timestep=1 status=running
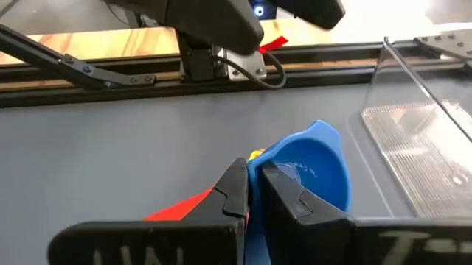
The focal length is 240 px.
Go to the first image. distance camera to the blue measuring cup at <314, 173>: 12 centimetres
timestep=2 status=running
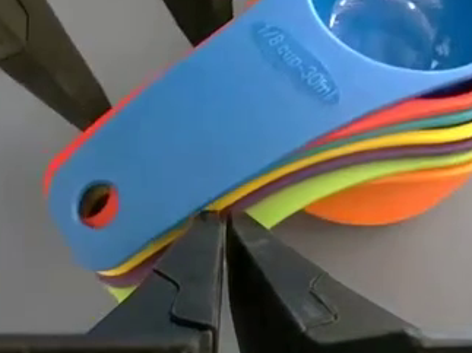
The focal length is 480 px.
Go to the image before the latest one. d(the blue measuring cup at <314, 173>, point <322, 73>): 22 centimetres
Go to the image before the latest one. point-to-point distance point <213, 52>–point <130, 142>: 14 centimetres
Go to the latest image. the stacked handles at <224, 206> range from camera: 10 centimetres
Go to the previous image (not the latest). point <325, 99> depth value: 30 centimetres
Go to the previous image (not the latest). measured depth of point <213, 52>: 27 centimetres
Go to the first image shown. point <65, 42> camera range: 36 centimetres
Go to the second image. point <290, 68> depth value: 11 centimetres
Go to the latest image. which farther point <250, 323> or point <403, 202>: point <403, 202>
